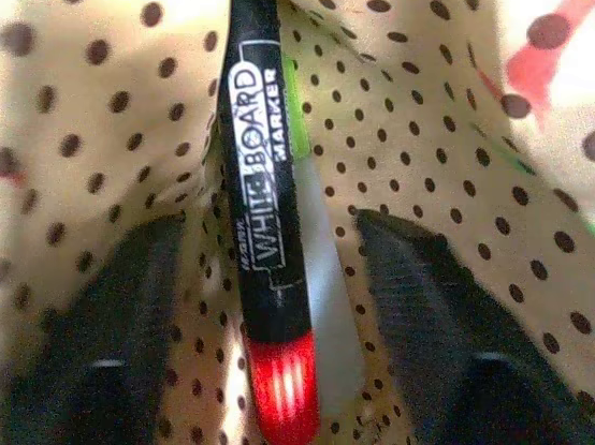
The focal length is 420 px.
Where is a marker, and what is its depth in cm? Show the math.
Position in the image: (252, 102)
Edges: (230, 209), (295, 202)
Apparent size = √((295 − 230)² + (209 − 202)²) = 65 px
True size ≈ 1.8 cm
Depth = focal length × true size / apparent size = 420 × 1.8 / 65 = 11.6 cm
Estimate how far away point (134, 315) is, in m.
0.066
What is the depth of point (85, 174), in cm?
7.1
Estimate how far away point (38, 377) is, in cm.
6.0
